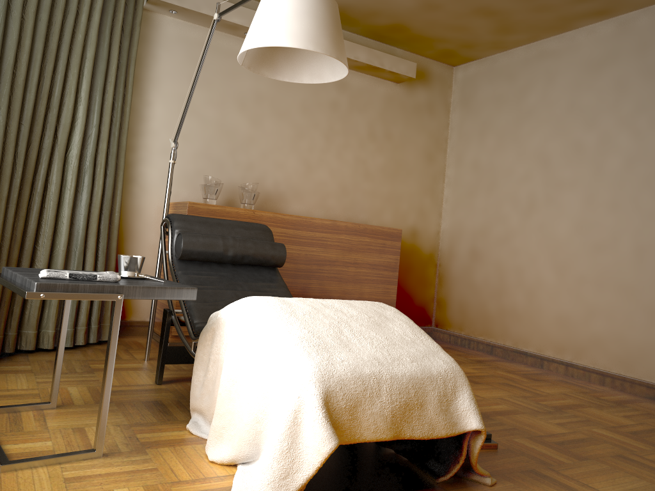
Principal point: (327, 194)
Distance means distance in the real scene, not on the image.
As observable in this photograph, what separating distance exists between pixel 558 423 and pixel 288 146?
261cm

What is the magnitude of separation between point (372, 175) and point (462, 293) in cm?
126

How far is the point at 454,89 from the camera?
17.0ft

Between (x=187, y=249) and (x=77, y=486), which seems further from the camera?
(x=187, y=249)

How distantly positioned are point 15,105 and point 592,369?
3703 millimetres

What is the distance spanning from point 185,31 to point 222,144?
82 cm

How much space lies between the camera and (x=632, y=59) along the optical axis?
3743 millimetres

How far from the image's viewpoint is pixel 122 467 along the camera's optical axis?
1.67 m

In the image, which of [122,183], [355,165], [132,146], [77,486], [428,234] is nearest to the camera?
[77,486]

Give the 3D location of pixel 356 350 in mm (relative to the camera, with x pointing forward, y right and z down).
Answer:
(1707, 88, 470)

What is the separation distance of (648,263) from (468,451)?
2330 mm

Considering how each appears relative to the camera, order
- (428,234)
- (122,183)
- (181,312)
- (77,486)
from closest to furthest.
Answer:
(77,486), (181,312), (122,183), (428,234)

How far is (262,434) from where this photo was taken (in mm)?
1697

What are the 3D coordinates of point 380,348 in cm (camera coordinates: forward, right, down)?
(175, 16, 48)

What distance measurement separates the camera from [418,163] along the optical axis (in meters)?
4.98

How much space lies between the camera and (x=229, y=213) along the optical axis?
3598 millimetres

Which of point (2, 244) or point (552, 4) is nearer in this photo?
point (2, 244)

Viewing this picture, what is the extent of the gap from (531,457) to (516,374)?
166 cm

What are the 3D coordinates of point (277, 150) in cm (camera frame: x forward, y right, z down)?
(428, -38, -33)

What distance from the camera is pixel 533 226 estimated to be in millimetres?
4240

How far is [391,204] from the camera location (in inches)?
190

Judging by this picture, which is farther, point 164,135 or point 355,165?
point 355,165

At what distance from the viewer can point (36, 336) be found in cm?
295
